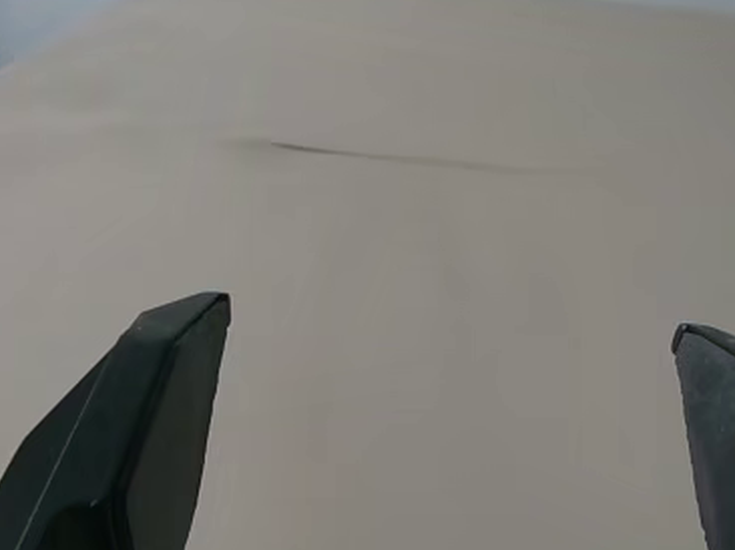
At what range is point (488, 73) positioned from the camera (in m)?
0.58

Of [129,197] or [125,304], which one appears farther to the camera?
[129,197]

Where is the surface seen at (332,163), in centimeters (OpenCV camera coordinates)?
(-1.8, -5.9, 42.4)

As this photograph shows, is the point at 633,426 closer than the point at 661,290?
Yes

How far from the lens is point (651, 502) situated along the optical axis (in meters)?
0.21

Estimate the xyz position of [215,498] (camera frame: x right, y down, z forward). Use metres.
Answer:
(-0.041, 0.060, 0.213)

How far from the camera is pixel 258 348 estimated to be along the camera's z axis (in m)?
0.27

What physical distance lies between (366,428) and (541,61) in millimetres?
445

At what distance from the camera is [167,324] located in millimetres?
104

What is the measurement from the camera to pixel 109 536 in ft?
0.26

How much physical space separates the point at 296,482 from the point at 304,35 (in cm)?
50.9

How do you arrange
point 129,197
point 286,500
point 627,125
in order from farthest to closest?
point 627,125, point 129,197, point 286,500

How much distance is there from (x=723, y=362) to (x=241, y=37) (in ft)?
1.97

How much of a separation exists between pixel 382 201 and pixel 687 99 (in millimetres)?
275

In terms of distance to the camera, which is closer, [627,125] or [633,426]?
[633,426]

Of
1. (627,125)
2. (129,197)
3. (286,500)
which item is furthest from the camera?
(627,125)

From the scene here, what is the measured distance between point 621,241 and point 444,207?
0.08 metres

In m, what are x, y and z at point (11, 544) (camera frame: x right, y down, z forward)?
(-0.032, 0.024, 0.071)

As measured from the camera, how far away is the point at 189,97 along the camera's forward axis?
1.685 feet

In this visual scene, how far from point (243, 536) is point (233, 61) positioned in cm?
45.3

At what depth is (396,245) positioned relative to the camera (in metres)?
0.34

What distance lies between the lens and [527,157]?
1.429 ft

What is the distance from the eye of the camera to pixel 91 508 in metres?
0.08
